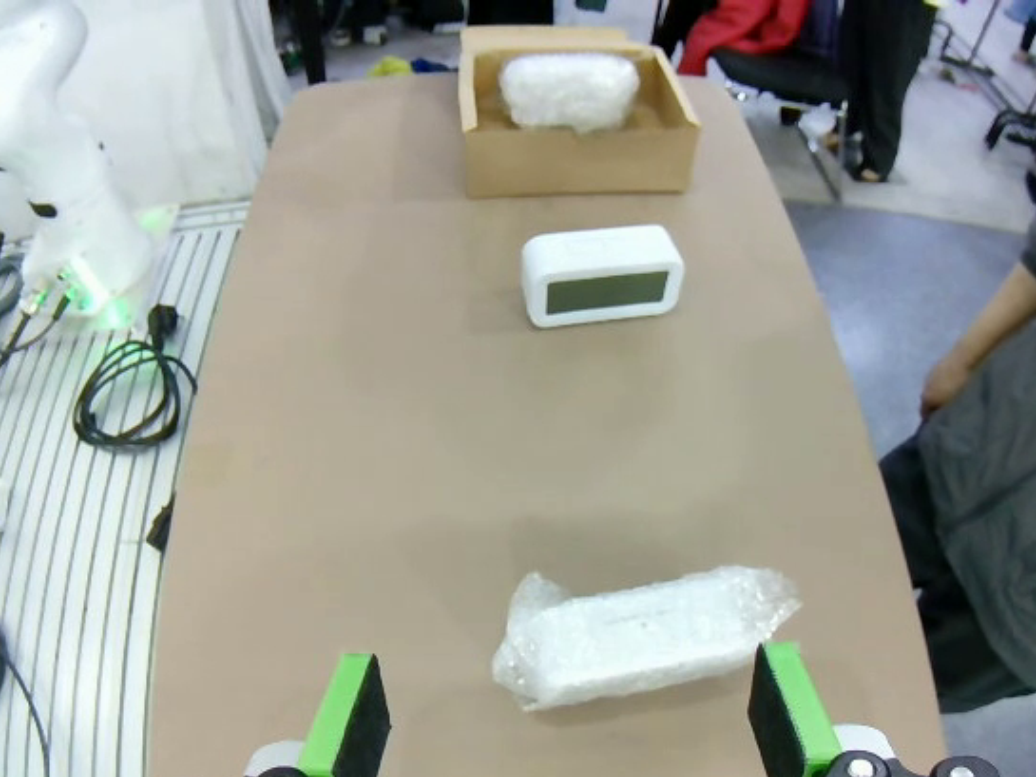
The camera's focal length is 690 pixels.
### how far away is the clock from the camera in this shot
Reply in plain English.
Close to 56.6 centimeters.

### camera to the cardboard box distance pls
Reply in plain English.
Depth: 66.7 centimeters.

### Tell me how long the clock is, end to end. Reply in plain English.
I'd guess 13.8 centimeters.

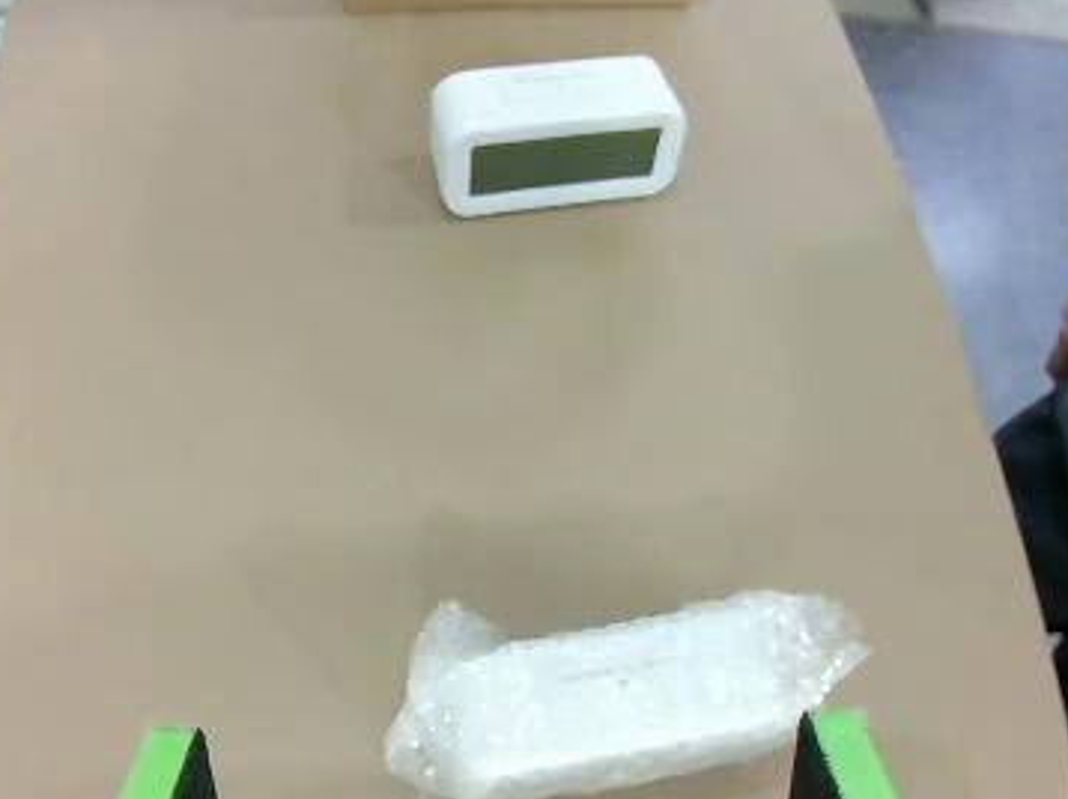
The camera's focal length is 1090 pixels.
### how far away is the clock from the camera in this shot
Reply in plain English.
Close to 56.9 centimeters.

